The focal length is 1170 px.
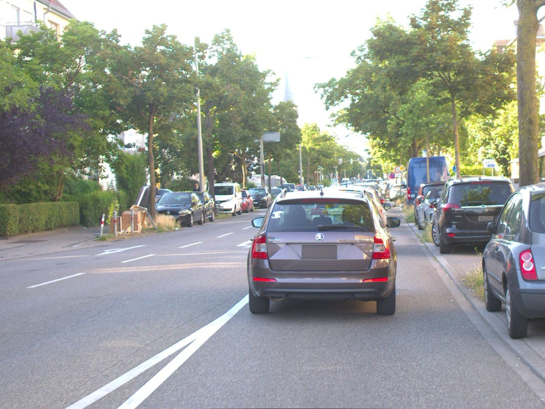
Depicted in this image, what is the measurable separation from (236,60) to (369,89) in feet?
34.8

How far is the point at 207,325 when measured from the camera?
12826mm

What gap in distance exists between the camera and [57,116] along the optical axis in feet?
131

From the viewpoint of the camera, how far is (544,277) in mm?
11014

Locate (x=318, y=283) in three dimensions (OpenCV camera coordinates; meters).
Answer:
(0.50, 0.84, 12.52)

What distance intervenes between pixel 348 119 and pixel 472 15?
45.1 m

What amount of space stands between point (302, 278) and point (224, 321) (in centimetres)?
116

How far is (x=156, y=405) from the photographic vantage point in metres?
8.25

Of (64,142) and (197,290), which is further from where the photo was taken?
(64,142)

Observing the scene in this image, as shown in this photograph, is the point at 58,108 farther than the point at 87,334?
Yes

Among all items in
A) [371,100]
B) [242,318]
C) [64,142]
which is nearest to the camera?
[242,318]

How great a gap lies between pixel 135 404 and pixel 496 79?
2378 cm

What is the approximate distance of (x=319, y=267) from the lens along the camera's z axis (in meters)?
12.6

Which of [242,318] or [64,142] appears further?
[64,142]

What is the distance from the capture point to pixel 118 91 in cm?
4351

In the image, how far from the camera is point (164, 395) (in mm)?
8619

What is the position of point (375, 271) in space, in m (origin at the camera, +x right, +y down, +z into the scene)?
(1.12, 0.72, 12.56)

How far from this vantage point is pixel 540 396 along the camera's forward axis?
878 centimetres

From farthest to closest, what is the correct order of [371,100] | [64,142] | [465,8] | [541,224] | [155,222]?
[371,100], [155,222], [64,142], [465,8], [541,224]

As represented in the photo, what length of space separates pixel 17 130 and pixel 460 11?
584 inches

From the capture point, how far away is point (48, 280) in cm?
2009

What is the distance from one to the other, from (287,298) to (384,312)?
138 centimetres

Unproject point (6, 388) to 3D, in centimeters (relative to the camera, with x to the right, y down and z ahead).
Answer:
(-202, 139, 891)
